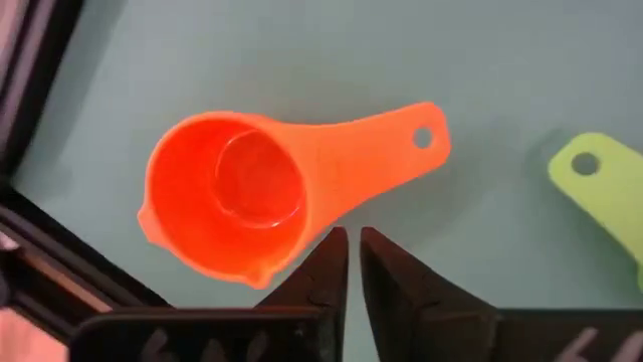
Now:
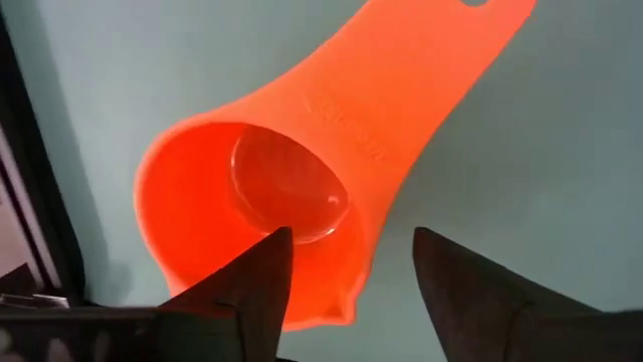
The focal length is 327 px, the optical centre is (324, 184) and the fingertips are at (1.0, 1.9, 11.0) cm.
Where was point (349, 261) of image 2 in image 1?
[279, 248]
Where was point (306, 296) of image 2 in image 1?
[240, 259]
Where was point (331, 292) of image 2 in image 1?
[256, 263]
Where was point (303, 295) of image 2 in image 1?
[235, 258]
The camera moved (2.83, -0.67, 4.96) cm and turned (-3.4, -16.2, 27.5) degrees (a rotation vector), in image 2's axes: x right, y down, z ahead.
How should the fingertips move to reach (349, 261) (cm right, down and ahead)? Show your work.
Same point in image 1: (279, 248)
Lens distortion: small
Without the rotation = (279, 248) rotated by (3.4, 16.2, -27.5) degrees = (399, 221)
Disparity in x = 399 - 349 = 50 px
Pixels from centre = 399 - 324 = 75 px
Depth = (focal length * move right - pixels from centre * move ahead) / disparity = (327 * 2.83 - 75 * 4.96) / 50 = (925.41 - 372) / 50 = 553.41 / 50 = 11.1 cm
Right of the camera = (x - centre x) * depth / focal length = (349 - 324) * 11.1 / 327 = 0.8 cm
Down from the camera = (y - centre y) * depth / focal length = (261 - 184) * 11.1 / 327 = 2.6 cm
From the fingertips = (right, down, depth) - fingertips = (0.8, 2.6, 11.1) - (1.0, 1.9, 11.0) = (-0.2, 0.7, 0.1) cm
Between the fingers? yes
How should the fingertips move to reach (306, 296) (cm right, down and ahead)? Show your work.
Same point in image 1: (240, 259)
Lens distortion: small
Without the rotation = (240, 259) rotated by (3.4, 16.2, -27.5) degrees = (369, 246)
Disparity in x = 369 - 306 = 63 px
Pixels from centre = 369 - 324 = 45 px
Depth = (focal length * move right - pixels from centre * move ahead) / disparity = (327 * 2.83 - 45 * 4.96) / 63 = (925.41 - 223.2) / 63 = 702.21 / 63 = 11.1 cm
Right of the camera = (x - centre x) * depth / focal length = (306 - 324) * 11.1 / 327 = -0.6 cm
Down from the camera = (y - centre y) * depth / focal length = (296 - 184) * 11.1 / 327 = 3.8 cm
From the fingertips = (right, down, depth) - fingertips = (-0.6, 3.8, 11.1) - (1.0, 1.9, 11.0) = (-1.6, 1.9, 0.1) cm
Between the fingers? no
